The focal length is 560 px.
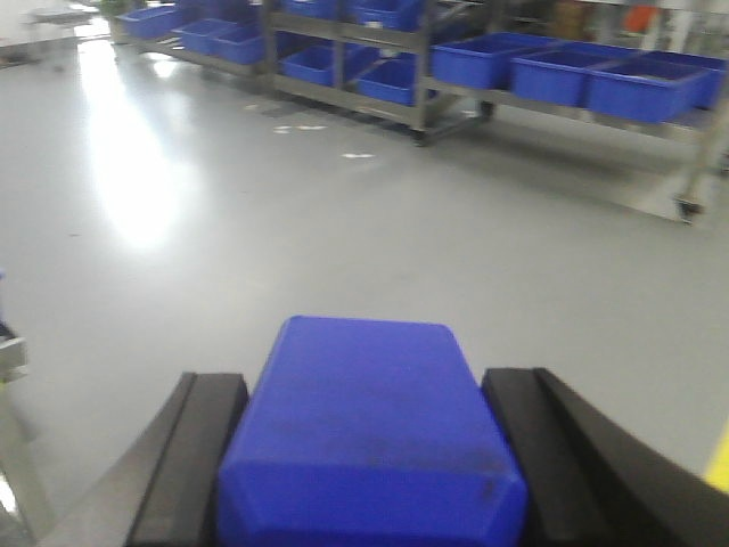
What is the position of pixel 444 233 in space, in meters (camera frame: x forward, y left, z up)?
(2.325, -0.331, 0.086)

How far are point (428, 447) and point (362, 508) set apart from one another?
1.4 cm

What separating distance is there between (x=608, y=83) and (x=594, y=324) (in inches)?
43.95

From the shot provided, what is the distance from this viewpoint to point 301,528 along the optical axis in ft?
0.242

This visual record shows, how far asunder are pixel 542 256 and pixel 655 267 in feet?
1.295

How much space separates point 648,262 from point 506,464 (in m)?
2.280

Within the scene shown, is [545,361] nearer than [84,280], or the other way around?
[545,361]

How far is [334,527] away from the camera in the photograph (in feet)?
0.240

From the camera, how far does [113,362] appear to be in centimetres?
164.5

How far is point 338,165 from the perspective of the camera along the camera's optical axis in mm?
2949

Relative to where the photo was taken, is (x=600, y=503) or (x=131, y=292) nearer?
(x=600, y=503)

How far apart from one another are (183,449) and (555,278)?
81.05 inches

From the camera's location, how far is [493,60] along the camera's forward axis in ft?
8.902

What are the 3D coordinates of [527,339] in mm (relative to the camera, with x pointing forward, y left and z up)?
(1732, -500, -261)

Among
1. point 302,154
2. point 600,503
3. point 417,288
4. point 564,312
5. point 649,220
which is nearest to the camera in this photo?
point 600,503

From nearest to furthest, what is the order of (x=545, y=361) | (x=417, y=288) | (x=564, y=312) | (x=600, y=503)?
1. (x=600, y=503)
2. (x=545, y=361)
3. (x=564, y=312)
4. (x=417, y=288)

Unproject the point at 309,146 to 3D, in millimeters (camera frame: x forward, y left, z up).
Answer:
(3197, 312, 609)

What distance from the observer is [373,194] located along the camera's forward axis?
8.701ft

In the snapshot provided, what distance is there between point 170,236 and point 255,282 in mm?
500

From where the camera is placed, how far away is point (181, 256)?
7.050ft

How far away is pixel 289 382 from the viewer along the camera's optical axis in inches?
3.87

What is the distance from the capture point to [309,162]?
2.981m
